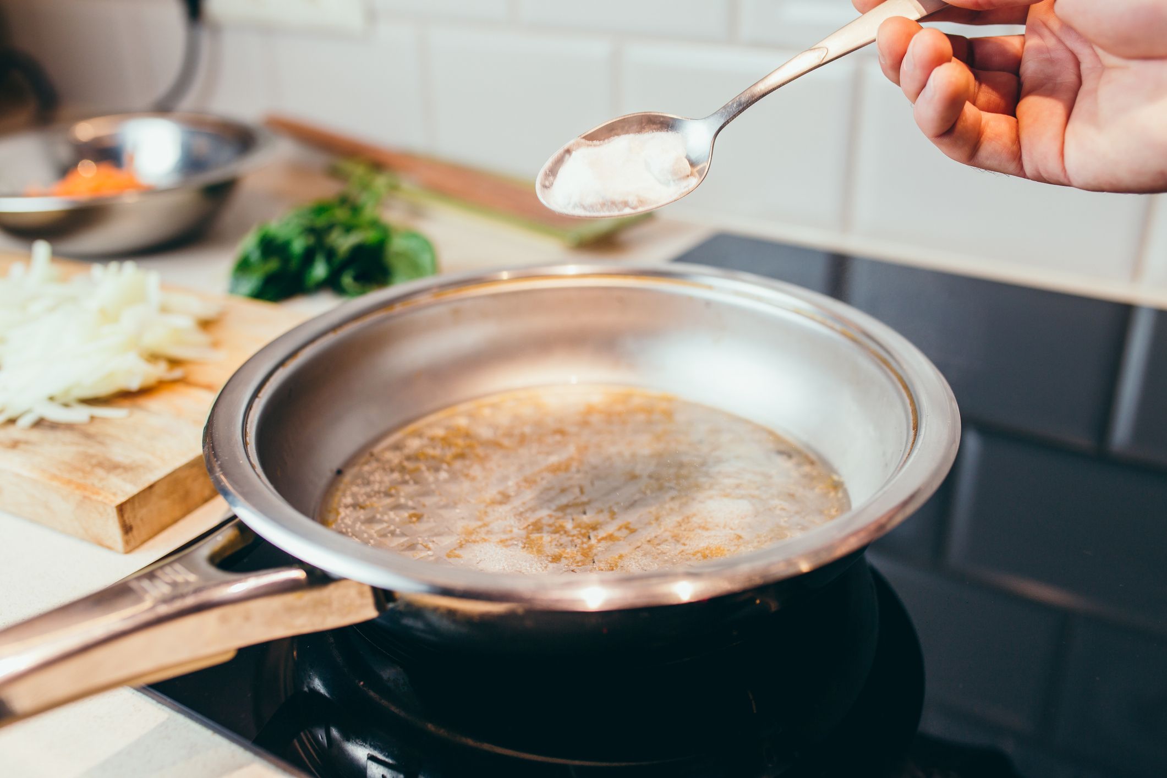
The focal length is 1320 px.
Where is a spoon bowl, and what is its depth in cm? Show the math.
Location: (623, 127)
Endpoints: (537, 181), (719, 127)
Span in the image = √((719 − 537)² + (181 − 127)²) = 190 px
True span ≈ 7.0 cm
Distance from the camera = focal length × true span ÷ span in the image = 1320 × 7.0 ÷ 190 = 48.6 cm
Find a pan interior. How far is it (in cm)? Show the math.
Location: (584, 350)
Endpoints: (266, 383), (887, 364)
Span in the image = √((887 − 266)² + (383 − 364)²) = 621 px
True span ≈ 24.7 cm
Distance from the camera = focal length × true span ÷ span in the image = 1320 × 24.7 ÷ 621 = 52.5 cm
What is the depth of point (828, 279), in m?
0.63
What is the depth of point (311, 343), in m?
0.49
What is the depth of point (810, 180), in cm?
66.2
